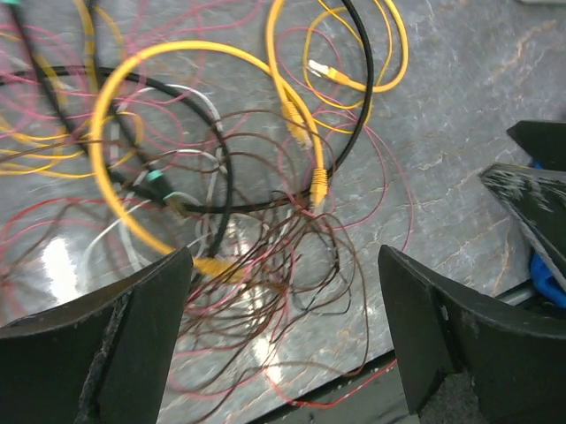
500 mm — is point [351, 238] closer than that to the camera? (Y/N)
Y.

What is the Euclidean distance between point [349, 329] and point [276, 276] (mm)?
Around 99 mm.

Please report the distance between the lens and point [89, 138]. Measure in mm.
Around 247 mm.

